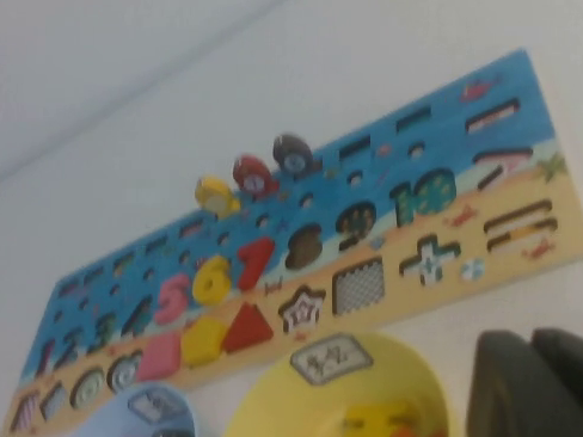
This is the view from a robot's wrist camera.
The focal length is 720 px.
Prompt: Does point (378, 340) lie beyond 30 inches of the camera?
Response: No.

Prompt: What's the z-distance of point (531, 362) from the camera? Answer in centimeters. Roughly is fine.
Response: 10 centimeters.

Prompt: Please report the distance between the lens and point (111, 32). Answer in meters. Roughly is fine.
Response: 0.80 meters.

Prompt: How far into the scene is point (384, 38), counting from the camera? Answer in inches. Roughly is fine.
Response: 23 inches.

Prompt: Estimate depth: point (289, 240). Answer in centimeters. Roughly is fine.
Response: 48 centimeters.

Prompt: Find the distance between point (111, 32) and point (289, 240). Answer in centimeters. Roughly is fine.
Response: 43 centimeters.

